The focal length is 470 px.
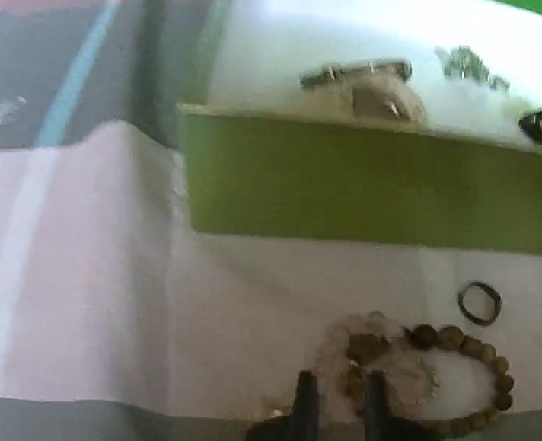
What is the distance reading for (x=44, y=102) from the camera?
0.255m

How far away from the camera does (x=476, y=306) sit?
0.633ft

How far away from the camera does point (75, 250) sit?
19.6 centimetres

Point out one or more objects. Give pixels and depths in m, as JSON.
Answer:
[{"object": "bedspread", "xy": [33, 254], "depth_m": 0.196}]

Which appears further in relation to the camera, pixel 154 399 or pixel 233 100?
pixel 233 100

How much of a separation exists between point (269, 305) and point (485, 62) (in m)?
0.251

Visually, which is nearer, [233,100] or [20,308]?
[20,308]

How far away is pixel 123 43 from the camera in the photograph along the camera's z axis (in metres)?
0.286

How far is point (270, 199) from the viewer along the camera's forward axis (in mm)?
185

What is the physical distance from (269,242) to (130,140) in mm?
87

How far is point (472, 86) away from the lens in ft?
0.945

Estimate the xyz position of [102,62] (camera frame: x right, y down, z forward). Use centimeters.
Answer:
(-11.0, -10.1, 27.5)

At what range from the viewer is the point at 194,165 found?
0.171 metres

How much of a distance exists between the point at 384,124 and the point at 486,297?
3.99 inches

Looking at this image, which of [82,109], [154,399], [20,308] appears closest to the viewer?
[154,399]

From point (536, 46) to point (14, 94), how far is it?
1.255ft

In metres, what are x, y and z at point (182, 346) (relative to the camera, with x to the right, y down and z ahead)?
(-0.036, 0.048, 0.177)

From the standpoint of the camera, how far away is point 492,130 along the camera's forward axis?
0.863ft
